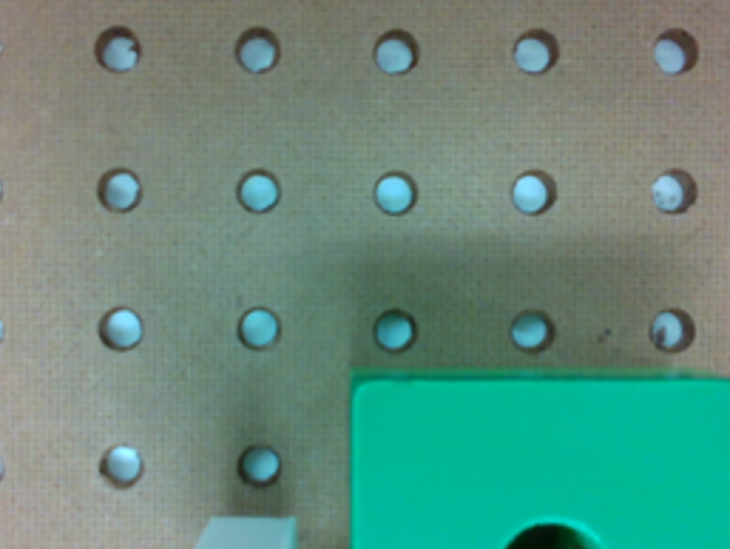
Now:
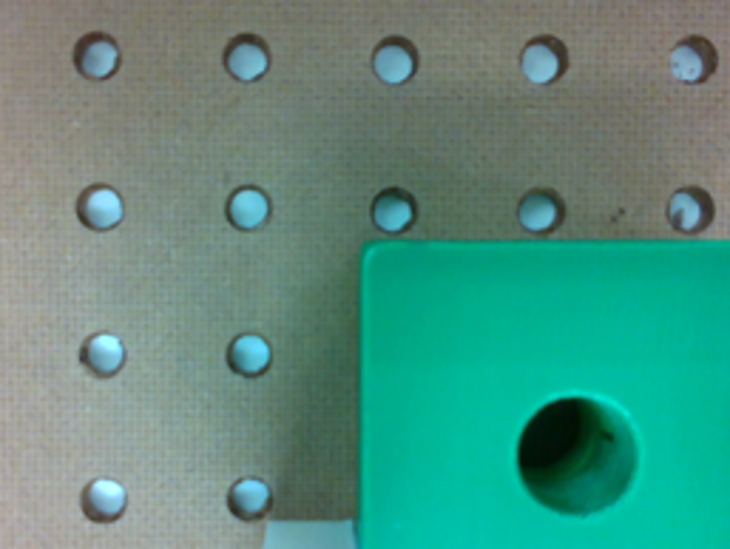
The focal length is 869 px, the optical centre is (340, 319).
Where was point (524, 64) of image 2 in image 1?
[515, 195]
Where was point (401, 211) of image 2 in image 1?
[403, 330]
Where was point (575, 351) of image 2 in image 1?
[563, 486]
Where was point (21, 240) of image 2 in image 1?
[46, 360]
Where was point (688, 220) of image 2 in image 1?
[671, 339]
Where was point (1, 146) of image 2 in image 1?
[29, 273]
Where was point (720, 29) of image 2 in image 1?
[699, 163]
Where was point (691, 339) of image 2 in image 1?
[670, 476]
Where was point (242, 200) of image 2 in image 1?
[254, 320]
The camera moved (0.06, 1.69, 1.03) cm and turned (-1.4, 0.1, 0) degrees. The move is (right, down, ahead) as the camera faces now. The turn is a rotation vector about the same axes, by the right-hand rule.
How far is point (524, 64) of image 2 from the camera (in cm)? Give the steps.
In image 1: (515, 195)
Lens distortion: small
With the camera's turn undone = (515, 195) rotated by (1.4, -0.1, 0) degrees = (514, 173)
Shift in y = 173 - 64 = 109 px
Pixels from centre = 173 - 319 = -146 px
Depth = (focal length * move down - pixels from centre * move ahead) / shift = (869 * 1.69 - (-146) * 1.03) / 109 = (1468.61 - (-150.38)) / 109 = 1618.99 / 109 = 14.9 cm
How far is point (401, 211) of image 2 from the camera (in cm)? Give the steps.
In image 1: (403, 330)
Lens distortion: small
With the camera's turn undone = (403, 330) rotated by (1.4, -0.1, 0) degrees = (401, 309)
Shift in y = 309 - 211 = 98 px
Pixels from centre = 309 - 319 = -10 px
Depth = (focal length * move down - pixels from centre * move ahead) / shift = (869 * 1.69 - (-10) * 1.03) / 98 = (1468.61 - (-10.3)) / 98 = 1478.91 / 98 = 15.1 cm
